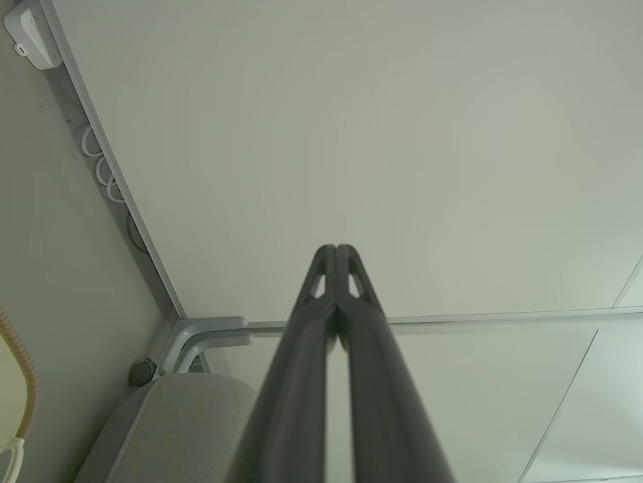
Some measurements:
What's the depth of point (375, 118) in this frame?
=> around 58 centimeters
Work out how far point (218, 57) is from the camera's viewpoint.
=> around 54 centimeters
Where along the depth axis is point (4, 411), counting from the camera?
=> around 38 centimeters
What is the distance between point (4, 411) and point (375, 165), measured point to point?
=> around 63 centimeters
